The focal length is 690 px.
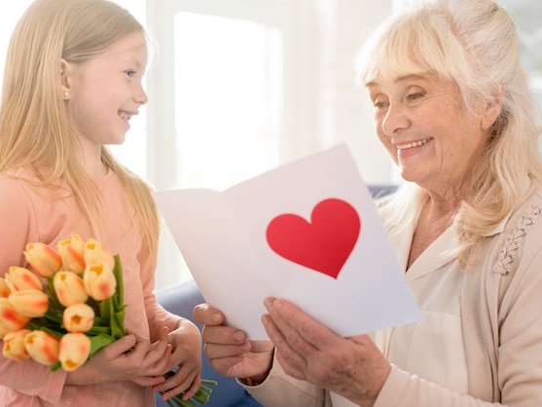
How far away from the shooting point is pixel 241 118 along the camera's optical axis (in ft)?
12.5

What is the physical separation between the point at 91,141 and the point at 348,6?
3.13 metres

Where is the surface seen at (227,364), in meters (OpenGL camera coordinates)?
(-0.08, -0.31, -1.34)

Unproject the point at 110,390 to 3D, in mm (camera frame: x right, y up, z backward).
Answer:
(-281, -328, -1206)

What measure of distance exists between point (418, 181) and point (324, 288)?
0.55 meters

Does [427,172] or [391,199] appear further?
[391,199]

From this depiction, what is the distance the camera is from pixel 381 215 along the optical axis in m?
1.74

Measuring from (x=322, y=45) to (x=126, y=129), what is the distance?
3085 mm

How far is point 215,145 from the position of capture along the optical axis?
11.7 ft

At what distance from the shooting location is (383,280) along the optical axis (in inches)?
38.6

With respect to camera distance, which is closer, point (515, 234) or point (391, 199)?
point (515, 234)

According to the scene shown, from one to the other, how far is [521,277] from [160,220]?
28.0 inches

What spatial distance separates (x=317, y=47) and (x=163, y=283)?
185 centimetres

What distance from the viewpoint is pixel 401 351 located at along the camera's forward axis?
4.60 feet

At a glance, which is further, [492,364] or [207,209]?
[492,364]

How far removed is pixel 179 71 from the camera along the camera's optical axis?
335 cm

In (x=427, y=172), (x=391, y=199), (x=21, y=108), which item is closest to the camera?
(x=21, y=108)

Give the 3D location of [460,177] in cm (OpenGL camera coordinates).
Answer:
(41, 6, -149)

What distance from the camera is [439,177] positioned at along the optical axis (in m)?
1.47

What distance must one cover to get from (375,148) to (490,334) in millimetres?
2977

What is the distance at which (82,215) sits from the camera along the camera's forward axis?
3.97ft

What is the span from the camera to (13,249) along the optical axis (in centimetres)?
109

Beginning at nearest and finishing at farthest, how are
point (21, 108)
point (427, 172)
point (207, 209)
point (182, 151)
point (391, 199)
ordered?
1. point (207, 209)
2. point (21, 108)
3. point (427, 172)
4. point (391, 199)
5. point (182, 151)
